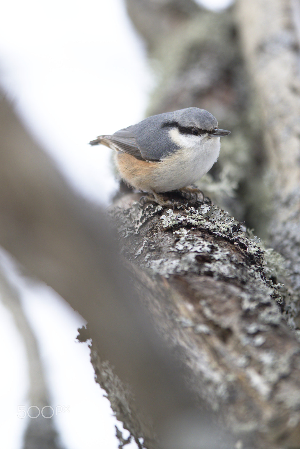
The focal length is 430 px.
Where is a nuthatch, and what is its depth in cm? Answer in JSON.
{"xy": [166, 149], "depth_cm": 37.7}
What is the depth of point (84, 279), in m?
0.23
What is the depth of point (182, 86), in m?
0.54
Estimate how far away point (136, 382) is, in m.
0.24
